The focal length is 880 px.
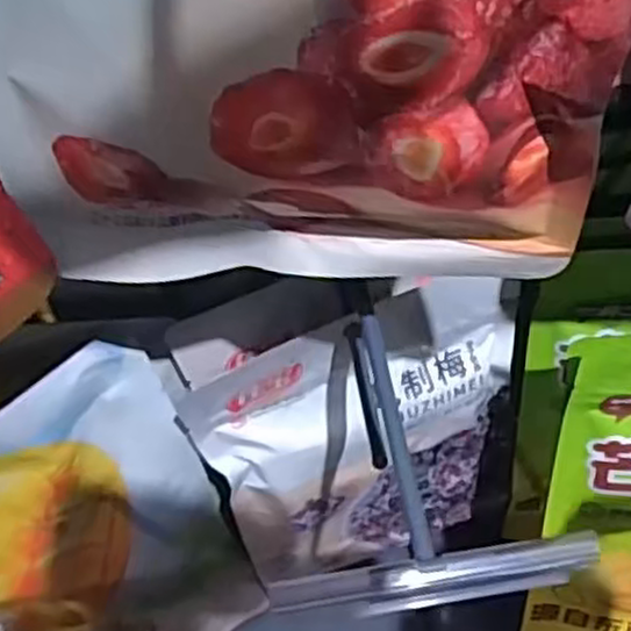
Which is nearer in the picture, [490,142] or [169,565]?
[490,142]

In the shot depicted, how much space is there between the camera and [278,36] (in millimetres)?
189

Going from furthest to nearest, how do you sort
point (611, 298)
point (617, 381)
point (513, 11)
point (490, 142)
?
point (611, 298)
point (617, 381)
point (490, 142)
point (513, 11)

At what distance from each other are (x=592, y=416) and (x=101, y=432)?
20.8 cm

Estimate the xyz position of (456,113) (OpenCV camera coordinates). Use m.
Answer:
(0.033, -0.046, 0.206)

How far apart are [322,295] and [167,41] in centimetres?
18.4

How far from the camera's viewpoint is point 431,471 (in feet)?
1.550

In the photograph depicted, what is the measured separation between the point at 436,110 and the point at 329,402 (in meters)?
0.216

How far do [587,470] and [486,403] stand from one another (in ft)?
0.245

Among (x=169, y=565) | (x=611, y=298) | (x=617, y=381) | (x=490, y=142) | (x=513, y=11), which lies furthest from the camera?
(x=169, y=565)

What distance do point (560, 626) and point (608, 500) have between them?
109 mm

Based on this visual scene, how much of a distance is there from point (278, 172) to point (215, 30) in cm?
4.4

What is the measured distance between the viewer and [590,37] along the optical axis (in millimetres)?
194

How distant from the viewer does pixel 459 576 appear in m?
0.260

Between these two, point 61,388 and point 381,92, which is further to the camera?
point 61,388

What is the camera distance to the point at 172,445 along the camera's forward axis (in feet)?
1.300

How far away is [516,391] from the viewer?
44.1 cm

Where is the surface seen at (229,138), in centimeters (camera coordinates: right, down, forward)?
(-2.0, -4.1, 21.5)

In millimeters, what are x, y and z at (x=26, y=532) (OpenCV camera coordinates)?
(-121, 92, 376)

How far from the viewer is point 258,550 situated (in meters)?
0.462

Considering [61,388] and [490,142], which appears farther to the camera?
[61,388]

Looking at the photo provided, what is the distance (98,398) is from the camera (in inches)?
14.39

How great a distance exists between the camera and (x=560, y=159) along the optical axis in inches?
8.98
